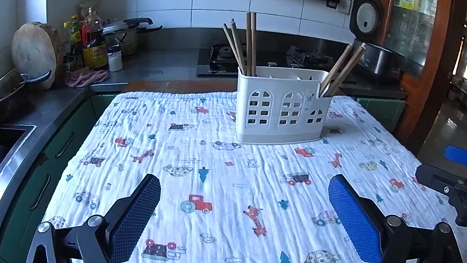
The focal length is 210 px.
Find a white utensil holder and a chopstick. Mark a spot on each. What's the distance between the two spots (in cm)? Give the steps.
White utensil holder: at (279, 105), depth ~ 38.3 cm
Chopstick: at (334, 86), depth ~ 37.6 cm
Gap across the image ~ 11.4 cm
Depth gap = 38.3 - 37.6 = 0.7 cm
Straight-line distance = sqrt(gap across the image**2 + depth gap**2) = sqrt(11.4**2 + 0.7**2) = 11.4 cm
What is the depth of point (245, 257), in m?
0.22
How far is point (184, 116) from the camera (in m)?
0.49
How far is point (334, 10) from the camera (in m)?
1.16
